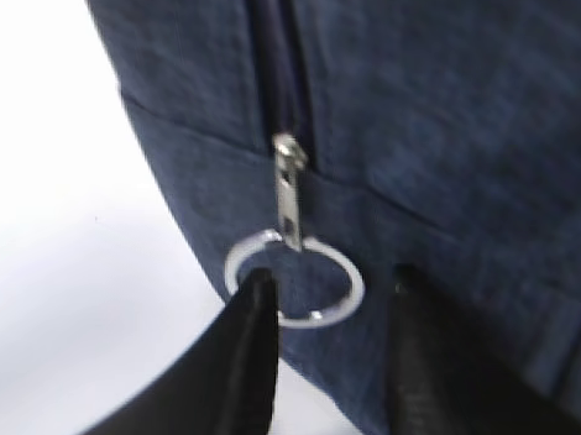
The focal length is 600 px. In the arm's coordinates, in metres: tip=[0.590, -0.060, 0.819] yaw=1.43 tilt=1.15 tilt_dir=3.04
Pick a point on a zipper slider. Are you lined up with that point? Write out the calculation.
Zipper slider: pixel (289, 155)
Where the gripper would land if lowered vertically: (336, 358)
Offset right in the image ≈ -0.005 m
Offset up in the image ≈ 0.013 m
Image right, in the arm's axes = (cos(yaw), sin(yaw)) = (cos(1.43), sin(1.43)) = (0.140, 0.990)
Image up, in the arm's axes = (-sin(yaw), cos(yaw)) = (-0.990, 0.140)
Move = offset right · image right + offset up · image up = -0.005 · (0.140, 0.990) + 0.013 · (-0.990, 0.140) = (-0.014, -0.003) m
Target = tip + move = (0.590, -0.060) + (-0.014, -0.003) = (0.576, -0.063) m
Distance to move = √((-0.014)² + (-0.003)²) = 0.014 m
Lined up (within 0.02 m)? 0.014 < 0.02, so yes
